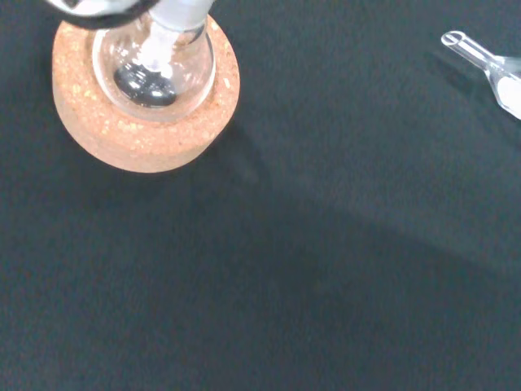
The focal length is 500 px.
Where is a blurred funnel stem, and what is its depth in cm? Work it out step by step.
Position in the image: (175, 12)
Edges: (151, 15), (206, 15)
Span in pixels = 206 - 151 = 55 px
Real span ≈ 1.8 cm
Distance from the camera = focal length * real span / span in pixels = 500 * 1.8 / 55 = 16.4 cm
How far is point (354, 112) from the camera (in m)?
0.285
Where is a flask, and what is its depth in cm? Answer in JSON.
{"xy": [154, 69], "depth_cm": 19.6}
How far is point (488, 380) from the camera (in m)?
0.279
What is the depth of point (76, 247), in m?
0.212
